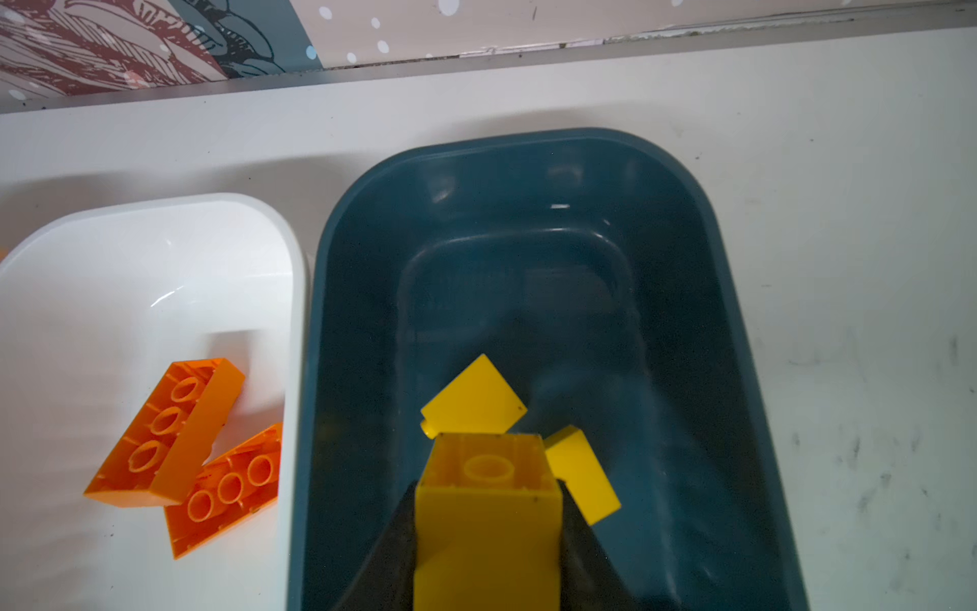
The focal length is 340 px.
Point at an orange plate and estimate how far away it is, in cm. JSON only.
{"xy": [235, 487], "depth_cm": 16.9}
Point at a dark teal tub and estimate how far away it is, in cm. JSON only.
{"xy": [530, 249], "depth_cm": 20.2}
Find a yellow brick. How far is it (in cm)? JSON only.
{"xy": [575, 465], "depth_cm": 14.6}
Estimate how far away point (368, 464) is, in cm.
16.0
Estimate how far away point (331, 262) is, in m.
0.147
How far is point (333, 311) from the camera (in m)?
0.146
